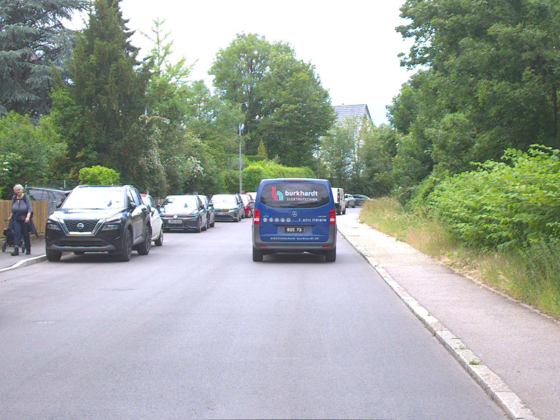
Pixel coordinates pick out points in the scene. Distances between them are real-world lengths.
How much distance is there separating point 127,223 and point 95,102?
24.1 meters

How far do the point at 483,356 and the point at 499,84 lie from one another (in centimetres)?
2494

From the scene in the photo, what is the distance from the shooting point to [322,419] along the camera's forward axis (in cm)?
831

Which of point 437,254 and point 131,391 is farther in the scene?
point 437,254

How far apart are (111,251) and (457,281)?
29.8 ft

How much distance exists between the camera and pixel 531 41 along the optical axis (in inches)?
1366

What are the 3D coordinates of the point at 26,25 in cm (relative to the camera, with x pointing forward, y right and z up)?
(5875, -1240, 896)

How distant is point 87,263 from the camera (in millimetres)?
26096

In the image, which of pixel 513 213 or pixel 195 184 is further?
pixel 195 184

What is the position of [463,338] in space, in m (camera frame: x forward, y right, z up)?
(12.43, 1.90, -1.32)

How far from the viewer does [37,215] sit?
2720cm

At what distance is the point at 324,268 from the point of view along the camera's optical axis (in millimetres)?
24845

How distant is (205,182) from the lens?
7639 cm

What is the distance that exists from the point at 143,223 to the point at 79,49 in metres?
34.9

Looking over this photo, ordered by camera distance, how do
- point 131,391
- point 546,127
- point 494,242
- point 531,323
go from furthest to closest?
point 546,127 > point 494,242 > point 531,323 > point 131,391

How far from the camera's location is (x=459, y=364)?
11.1m

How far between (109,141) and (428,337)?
37.6 m

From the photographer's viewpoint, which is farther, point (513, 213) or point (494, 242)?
point (494, 242)

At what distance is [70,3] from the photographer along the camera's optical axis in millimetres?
62533

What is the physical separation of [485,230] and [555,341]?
9.43 m

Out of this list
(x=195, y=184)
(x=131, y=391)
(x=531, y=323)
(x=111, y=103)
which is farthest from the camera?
(x=195, y=184)

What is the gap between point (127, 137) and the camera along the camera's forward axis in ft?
164

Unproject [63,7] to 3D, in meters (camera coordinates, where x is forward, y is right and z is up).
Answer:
(62.82, -11.32, 10.54)
